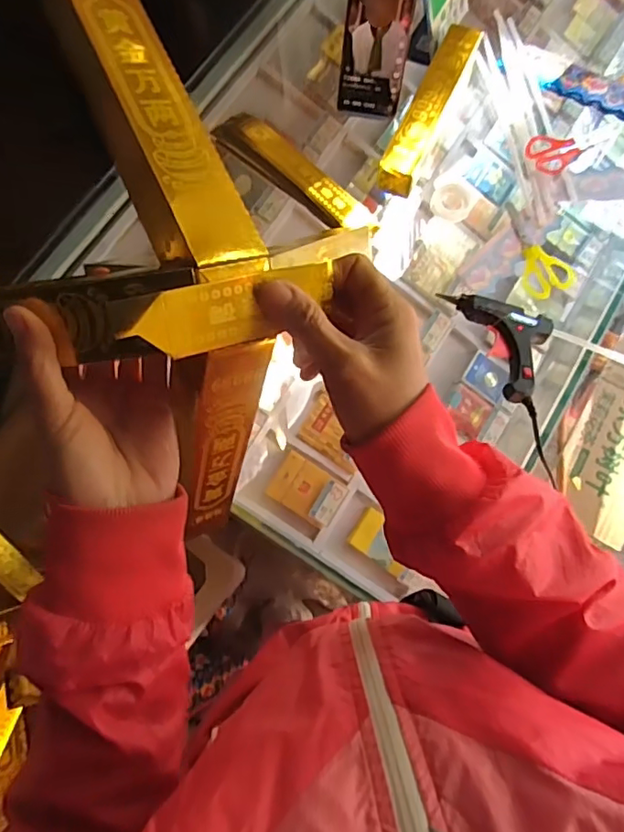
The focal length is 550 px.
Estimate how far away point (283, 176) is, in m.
0.66
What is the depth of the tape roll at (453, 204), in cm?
65.0
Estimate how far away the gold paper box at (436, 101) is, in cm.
66.1
